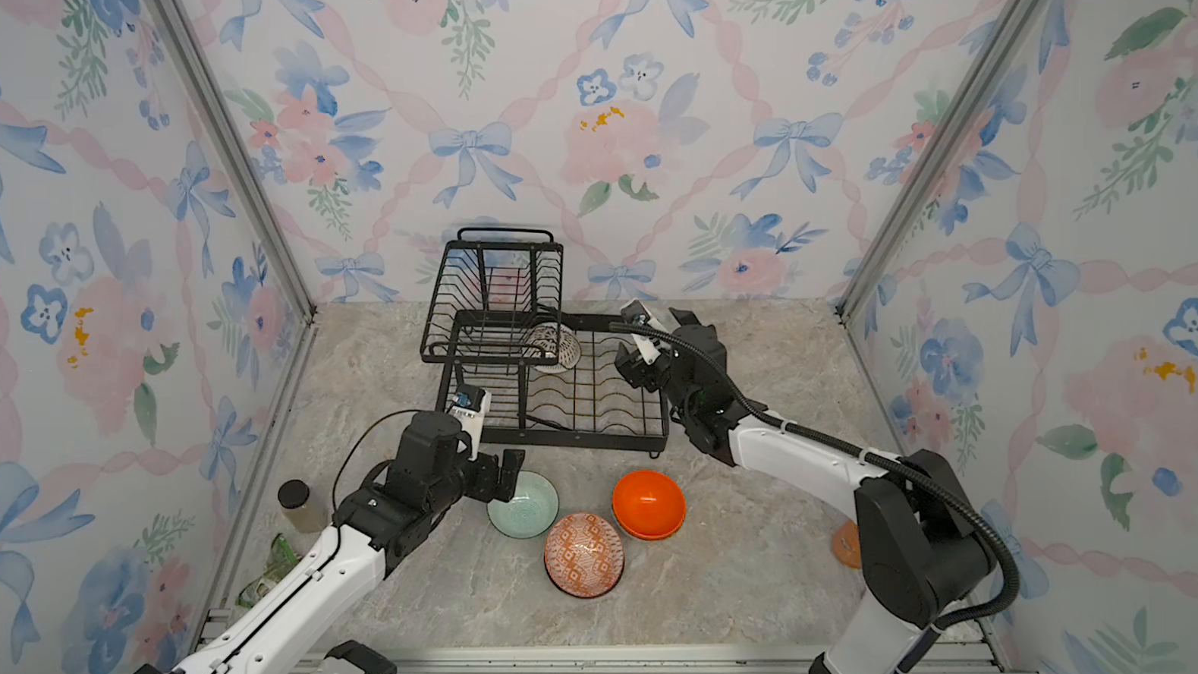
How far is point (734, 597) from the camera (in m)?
0.855
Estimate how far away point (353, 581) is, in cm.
52.0
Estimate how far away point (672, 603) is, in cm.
84.8
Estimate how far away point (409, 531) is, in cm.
57.4
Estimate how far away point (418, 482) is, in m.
0.602
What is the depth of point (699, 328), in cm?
72.3
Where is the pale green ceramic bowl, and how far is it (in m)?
(533, 510), 0.923 m
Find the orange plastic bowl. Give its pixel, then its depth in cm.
(649, 506), 89.5 cm
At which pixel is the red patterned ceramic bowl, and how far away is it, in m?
(583, 552), 0.867 m
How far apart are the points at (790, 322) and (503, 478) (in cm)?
78.8
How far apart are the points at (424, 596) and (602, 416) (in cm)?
42.8
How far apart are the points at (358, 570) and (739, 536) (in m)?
0.630
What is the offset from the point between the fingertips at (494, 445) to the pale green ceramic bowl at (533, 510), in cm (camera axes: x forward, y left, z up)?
10.1, -5.5, -12.0
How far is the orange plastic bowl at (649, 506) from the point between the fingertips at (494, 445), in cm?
27.2
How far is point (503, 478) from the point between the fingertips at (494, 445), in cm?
9.6
